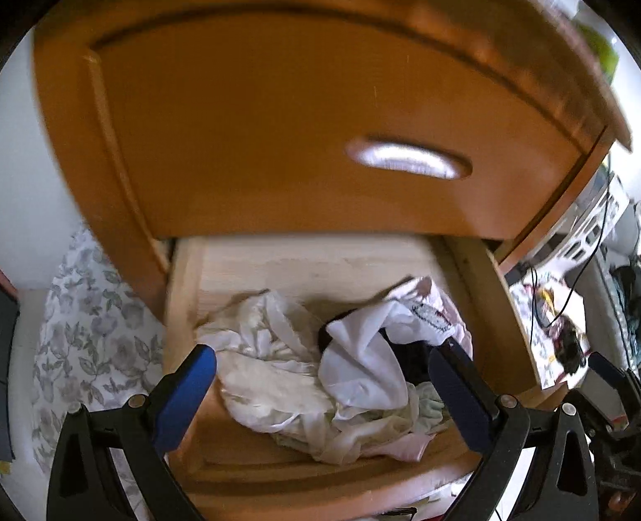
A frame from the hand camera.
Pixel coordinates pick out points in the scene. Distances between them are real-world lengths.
What is the distance between the spot at pixel <344, 327> and the spot at pixel <326, 282>, measured point to point? Answer: 0.090 metres.
quick q: the spot at pixel <218, 336> farther from cam than the spot at pixel <265, 246>? Answer yes or no. Answer: No.
Less than 0.2 metres between the lens and the spot at pixel <432, 473>? Answer yes or no. Answer: Yes.
Which one is less deep in the scene, the spot at pixel <137, 94> or the spot at pixel <344, 327>? Answer: The spot at pixel <137, 94>.
